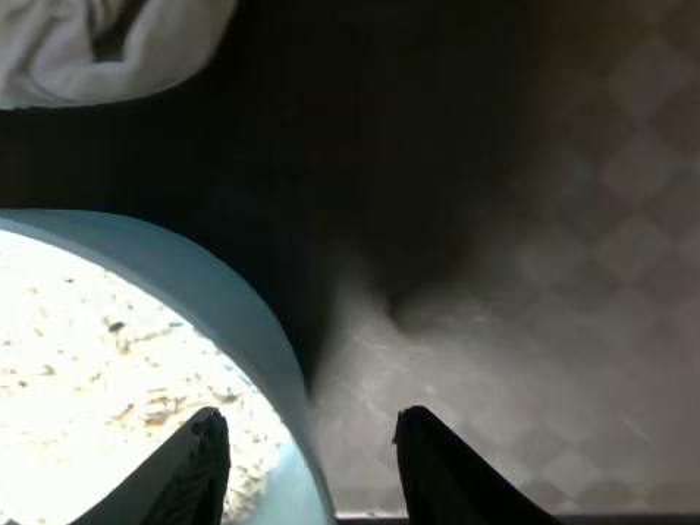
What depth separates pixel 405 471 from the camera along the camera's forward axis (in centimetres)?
8.5

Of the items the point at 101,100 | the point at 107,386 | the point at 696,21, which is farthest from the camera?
the point at 107,386

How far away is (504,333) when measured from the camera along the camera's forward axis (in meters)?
0.12

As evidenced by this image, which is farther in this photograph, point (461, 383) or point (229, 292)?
point (461, 383)

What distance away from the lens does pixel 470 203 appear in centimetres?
10.7

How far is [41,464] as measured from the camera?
122mm

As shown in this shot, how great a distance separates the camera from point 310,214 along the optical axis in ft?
0.35

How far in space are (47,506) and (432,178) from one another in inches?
5.28

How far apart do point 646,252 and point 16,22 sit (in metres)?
0.12

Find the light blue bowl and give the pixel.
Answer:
[128, 255]

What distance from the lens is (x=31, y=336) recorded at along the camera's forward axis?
11.4cm

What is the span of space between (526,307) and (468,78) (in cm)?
5.3

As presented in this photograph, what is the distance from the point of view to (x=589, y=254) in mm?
110

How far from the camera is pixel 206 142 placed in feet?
0.34

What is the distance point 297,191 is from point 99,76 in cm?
4.9

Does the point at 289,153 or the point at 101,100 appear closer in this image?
the point at 101,100

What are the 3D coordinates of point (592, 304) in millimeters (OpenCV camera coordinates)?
(55, 10, 114)

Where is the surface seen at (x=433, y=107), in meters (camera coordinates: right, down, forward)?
(0.017, -0.032, 0.100)
